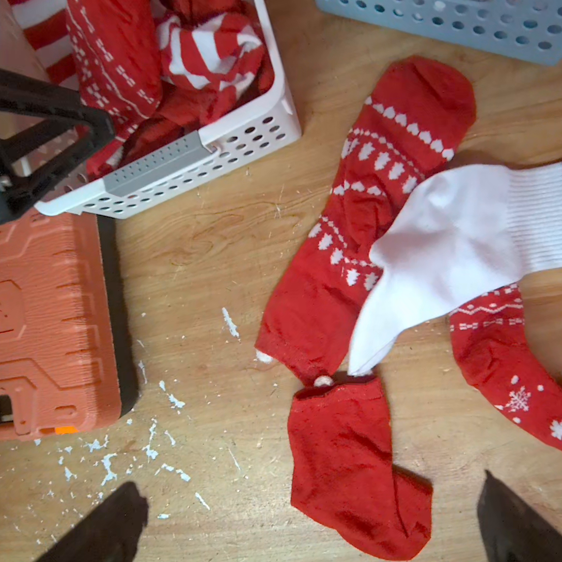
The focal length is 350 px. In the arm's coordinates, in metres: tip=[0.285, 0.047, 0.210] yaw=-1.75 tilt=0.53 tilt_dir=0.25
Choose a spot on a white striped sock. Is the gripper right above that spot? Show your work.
White striped sock: at (499, 226)
Where the gripper would land: (370, 373)
Gap right in the image ≈ 0.093 m
Gap up in the image ≈ 0.104 m
Image right, in the arm's axes = (cos(yaw), sin(yaw)) = (cos(-1.75), sin(-1.75)) = (-0.178, -0.984)
Image up, in the arm's axes = (-sin(yaw), cos(yaw)) = (0.984, -0.178)
Move = gap right × image right + gap up × image up = 0.093 × (-0.178, -0.984) + 0.104 × (0.984, -0.178) = (0.086, -0.110) m
Goal = tip + move = (0.285, 0.047) + (0.086, -0.110) = (0.371, -0.063) m
Distance to move = √(0.086² + (-0.110)²) = 0.140 m
Lined up (within 0.02 m)? 0.140 ≥ 0.02, so no
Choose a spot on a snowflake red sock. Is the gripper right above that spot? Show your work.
Snowflake red sock: at (541, 398)
Where the gripper would land: (370, 373)
Gap right in the image ≈ 0.109 m
Gap up in the image ≈ -0.003 m
Image right, in the arm's axes = (cos(yaw), sin(yaw)) = (cos(-1.75), sin(-1.75)) = (-0.178, -0.984)
Image up, in the arm's axes = (-sin(yaw), cos(yaw)) = (0.984, -0.178)
Move = gap right × image right + gap up × image up = 0.109 × (-0.178, -0.984) + (-0.003) × (0.984, -0.178) = (-0.022, -0.107) m
Goal = tip + move = (0.285, 0.047) + (-0.022, -0.107) = (0.263, -0.060) m
Distance to move = √((-0.022)² + (-0.107)²) = 0.109 m
Lined up (within 0.02 m)? 0.109 ≥ 0.02, so no
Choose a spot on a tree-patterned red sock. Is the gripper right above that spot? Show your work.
Tree-patterned red sock: at (363, 205)
Where the gripper would land: (370, 373)
Gap right in the image ≈ -0.003 m
Gap up in the image ≈ 0.123 m
Image right, in the arm's axes = (cos(yaw), sin(yaw)) = (cos(-1.75), sin(-1.75)) = (-0.178, -0.984)
Image up, in the arm's axes = (-sin(yaw), cos(yaw)) = (0.984, -0.178)
Move = gap right × image right + gap up × image up = -0.003 × (-0.178, -0.984) + 0.123 × (0.984, -0.178) = (0.122, -0.019) m
Goal = tip + move = (0.285, 0.047) + (0.122, -0.019) = (0.407, 0.028) m
Distance to move = √(0.122² + (-0.019)²) = 0.123 m
Lined up (within 0.02 m)? 0.123 ≥ 0.02, so no
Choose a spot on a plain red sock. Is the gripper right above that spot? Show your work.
Plain red sock: at (342, 467)
Where the gripper would land: (370, 373)
Gap right in the image ≈ -0.022 m
Gap up in the image ≈ -0.072 m
Image right, in the arm's axes = (cos(yaw), sin(yaw)) = (cos(-1.75), sin(-1.75)) = (-0.178, -0.984)
Image up, in the arm's axes = (-sin(yaw), cos(yaw)) = (0.984, -0.178)
Move = gap right × image right + gap up × image up = -0.022 × (-0.178, -0.984) + (-0.072) × (0.984, -0.178) = (-0.067, 0.034) m
Goal = tip + move = (0.285, 0.047) + (-0.067, 0.034) = (0.218, 0.081) m
Distance to move = √((-0.067)² + 0.034²) = 0.075 m
Lined up (within 0.02 m)? 0.075 ≥ 0.02, so no
